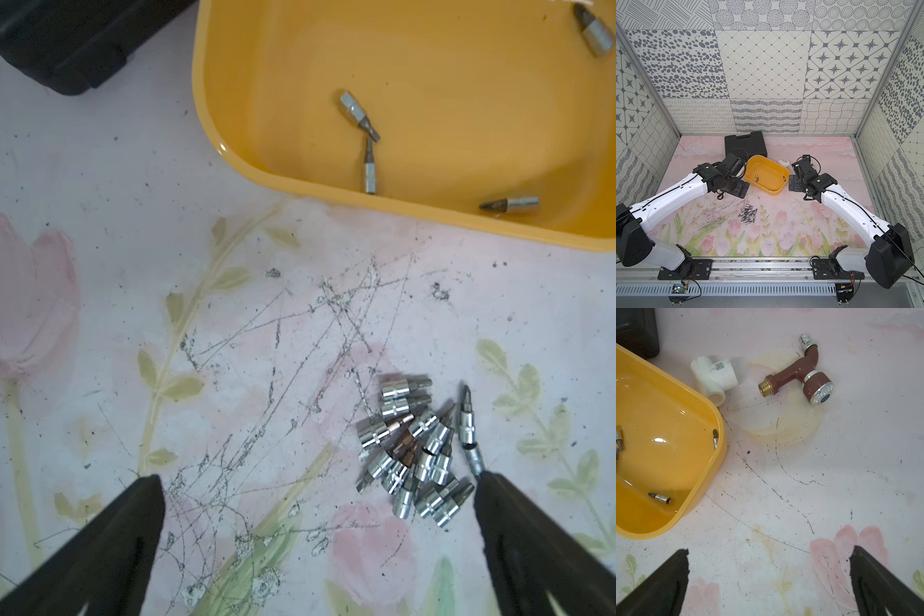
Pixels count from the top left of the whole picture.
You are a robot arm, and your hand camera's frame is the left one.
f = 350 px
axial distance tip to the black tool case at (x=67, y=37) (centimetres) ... 16.7
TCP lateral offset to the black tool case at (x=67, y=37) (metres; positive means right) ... -0.137
